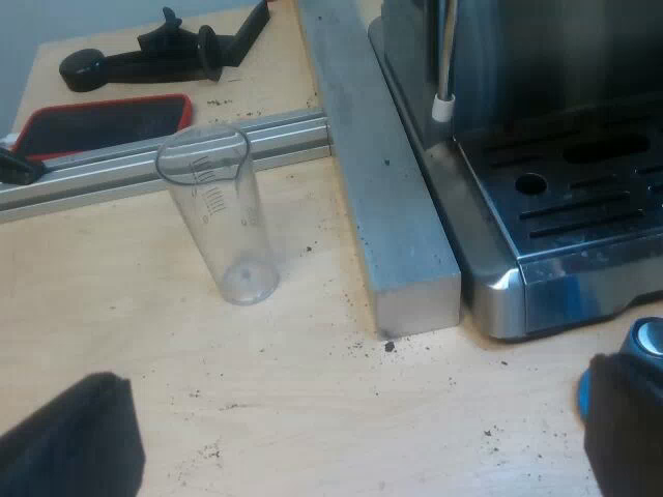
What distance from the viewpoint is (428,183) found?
1.345ft

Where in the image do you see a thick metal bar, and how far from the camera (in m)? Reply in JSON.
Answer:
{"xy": [385, 207], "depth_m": 0.390}

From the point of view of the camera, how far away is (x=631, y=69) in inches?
16.23

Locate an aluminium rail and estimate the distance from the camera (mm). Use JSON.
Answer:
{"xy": [113, 166], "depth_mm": 486}

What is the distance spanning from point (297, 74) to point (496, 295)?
0.332 m

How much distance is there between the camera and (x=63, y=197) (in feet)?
1.619

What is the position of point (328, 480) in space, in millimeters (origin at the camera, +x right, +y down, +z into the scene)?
(-6, 113, 329)

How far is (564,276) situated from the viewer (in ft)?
1.113

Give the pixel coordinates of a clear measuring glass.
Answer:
(219, 212)

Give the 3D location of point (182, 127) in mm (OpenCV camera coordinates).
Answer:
(-131, -114, 528)

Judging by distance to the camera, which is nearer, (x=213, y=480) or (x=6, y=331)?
(x=213, y=480)

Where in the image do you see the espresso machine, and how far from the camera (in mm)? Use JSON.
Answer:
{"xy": [497, 280], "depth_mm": 343}

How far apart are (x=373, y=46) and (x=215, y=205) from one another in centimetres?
24.9

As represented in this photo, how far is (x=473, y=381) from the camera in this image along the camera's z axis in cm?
35.8

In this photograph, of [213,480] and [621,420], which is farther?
[213,480]

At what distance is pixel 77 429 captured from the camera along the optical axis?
3.83 inches

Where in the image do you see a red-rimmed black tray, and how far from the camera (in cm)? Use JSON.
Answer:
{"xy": [104, 122], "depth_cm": 54.3}

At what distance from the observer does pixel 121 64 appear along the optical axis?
58.9 centimetres

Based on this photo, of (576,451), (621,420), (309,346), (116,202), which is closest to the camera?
(621,420)

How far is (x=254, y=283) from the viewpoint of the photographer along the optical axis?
1.318 feet

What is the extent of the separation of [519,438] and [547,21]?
241 millimetres

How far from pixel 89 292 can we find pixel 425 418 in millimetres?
247

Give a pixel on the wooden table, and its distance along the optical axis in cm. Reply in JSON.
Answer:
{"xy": [290, 383], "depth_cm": 37.0}
